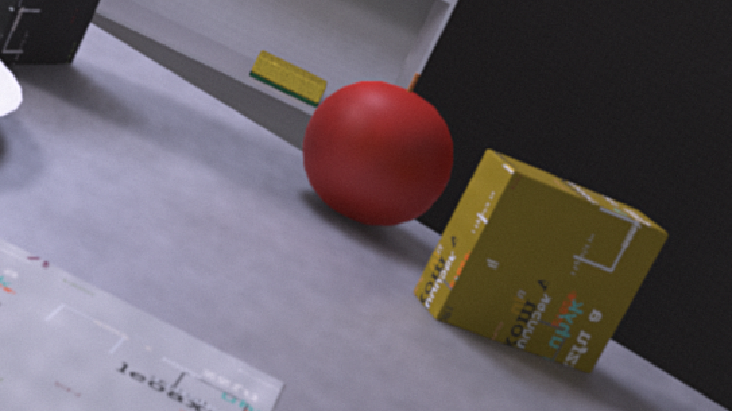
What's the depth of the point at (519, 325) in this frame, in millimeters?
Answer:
722 mm.
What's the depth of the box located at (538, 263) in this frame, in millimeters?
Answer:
712 mm.
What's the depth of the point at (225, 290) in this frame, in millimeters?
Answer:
604 mm.
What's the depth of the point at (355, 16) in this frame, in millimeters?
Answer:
2097 mm.
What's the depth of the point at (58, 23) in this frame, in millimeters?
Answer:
798 mm.
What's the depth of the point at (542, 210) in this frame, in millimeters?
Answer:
703 mm.
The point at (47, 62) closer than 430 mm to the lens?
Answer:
No.
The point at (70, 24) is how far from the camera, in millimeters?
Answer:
812 mm.
